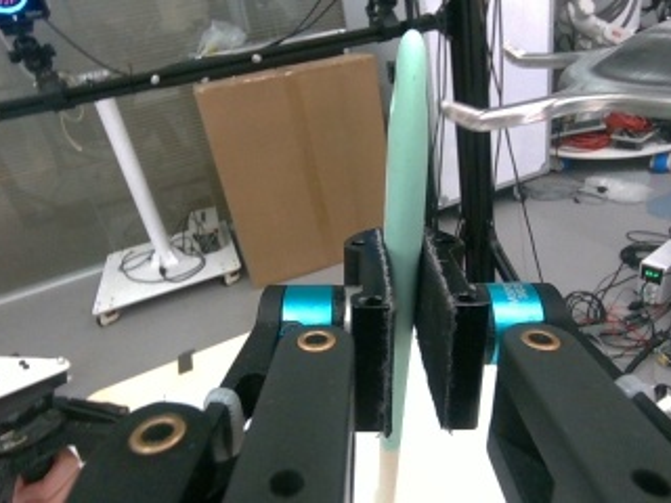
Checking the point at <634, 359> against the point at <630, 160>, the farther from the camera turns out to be the point at <630, 160>.
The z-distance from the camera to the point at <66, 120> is 2.3 metres.
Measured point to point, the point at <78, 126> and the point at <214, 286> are 1.0 metres apart.
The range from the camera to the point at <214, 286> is 2.2 metres.
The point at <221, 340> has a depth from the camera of 1.8 metres.
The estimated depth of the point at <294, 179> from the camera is 2.0 metres.
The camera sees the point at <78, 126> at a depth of 2.3 metres.
